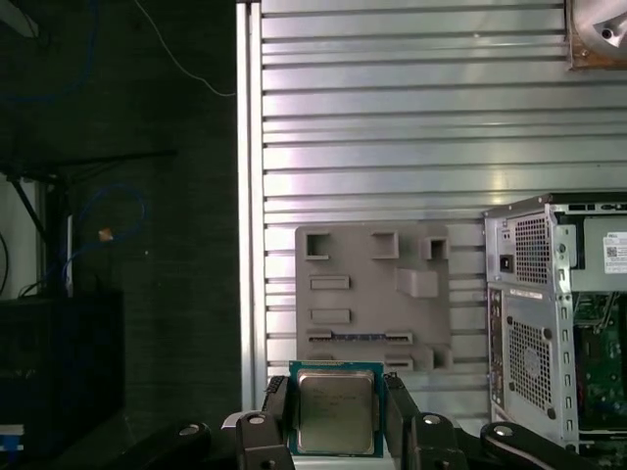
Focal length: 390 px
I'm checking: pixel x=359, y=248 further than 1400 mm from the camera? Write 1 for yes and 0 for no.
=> 0
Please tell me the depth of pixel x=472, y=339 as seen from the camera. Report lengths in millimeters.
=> 554 mm
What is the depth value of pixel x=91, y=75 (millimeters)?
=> 1464 mm
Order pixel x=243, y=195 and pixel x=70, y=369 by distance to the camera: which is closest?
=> pixel x=243, y=195
